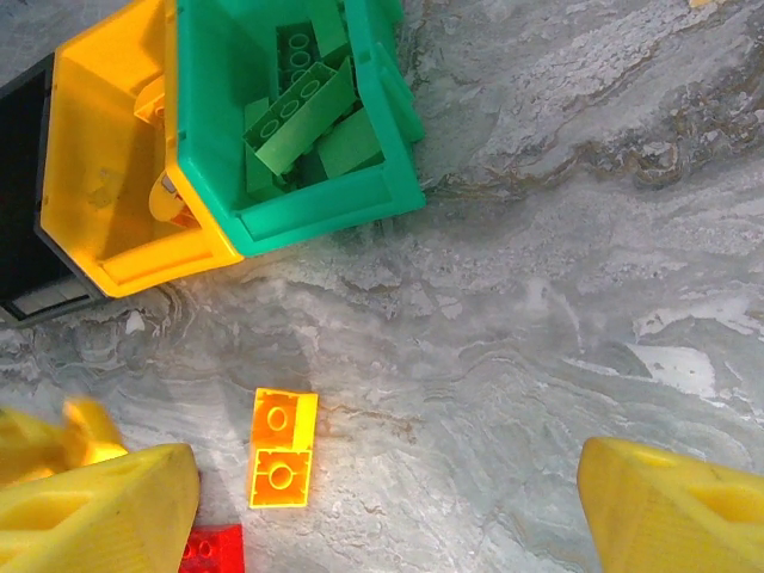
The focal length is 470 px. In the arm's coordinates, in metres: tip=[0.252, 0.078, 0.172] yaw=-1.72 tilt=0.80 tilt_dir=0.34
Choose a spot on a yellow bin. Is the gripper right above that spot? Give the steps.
Yellow bin: pixel (123, 209)
Spot straight below the gripper: (526, 427)
Gap right in the image ≈ -0.272 m
Gap up in the image ≈ 0.156 m
Image right, in the arm's axes = (cos(yaw), sin(yaw)) = (cos(-1.72), sin(-1.72)) = (-0.149, -0.989)
Image up, in the arm's axes = (-sin(yaw), cos(yaw)) = (0.989, -0.149)
Move = gap right · image right + gap up · image up = -0.272 · (-0.149, -0.989) + 0.156 · (0.989, -0.149) = (0.195, 0.246) m
Target = tip + move = (0.252, 0.078) + (0.195, 0.246) = (0.447, 0.324) m
Length of the move = √(0.195² + 0.246²) = 0.314 m
Lined up (within 0.02 m)? 0.314 ≥ 0.02, so no
